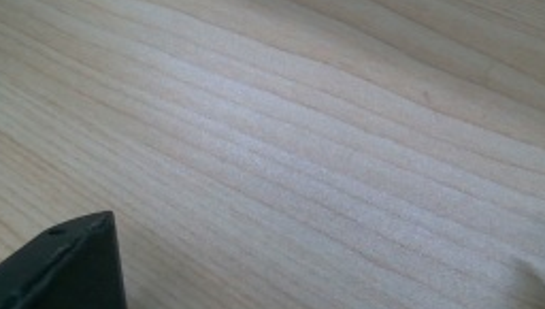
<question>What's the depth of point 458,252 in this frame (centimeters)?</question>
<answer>9.9</answer>
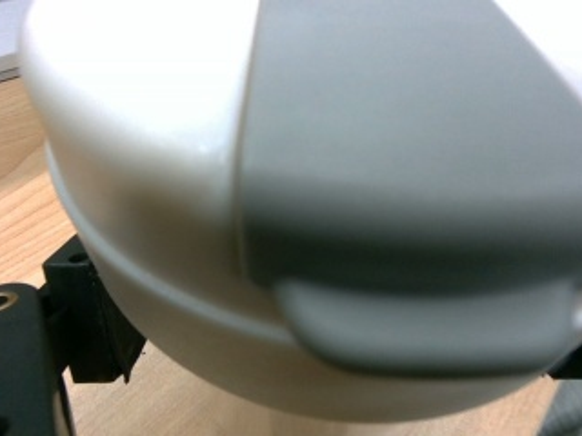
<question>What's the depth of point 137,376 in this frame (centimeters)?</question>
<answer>13.8</answer>
